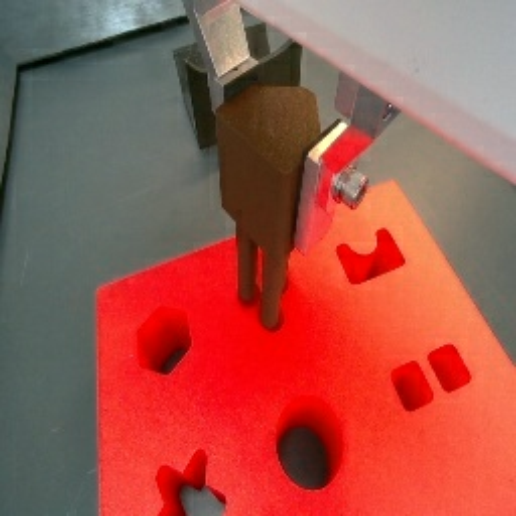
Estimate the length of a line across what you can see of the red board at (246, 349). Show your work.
True size ~ 24.0 cm
Opposite edges: (99, 349), (502, 349)
Apparent size = 502 - 99 = 403 px
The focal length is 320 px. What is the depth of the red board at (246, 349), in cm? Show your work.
Distance = focal length * true size / apparent size = 320 * 24.0 / 403 = 19.1 cm
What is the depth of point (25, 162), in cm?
35.4
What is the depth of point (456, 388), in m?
0.184
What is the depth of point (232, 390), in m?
0.179
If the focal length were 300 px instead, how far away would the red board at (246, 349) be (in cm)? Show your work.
Distance = focal length * true size / apparent size = 300 * 24.0 / 403 = 17.9 cm
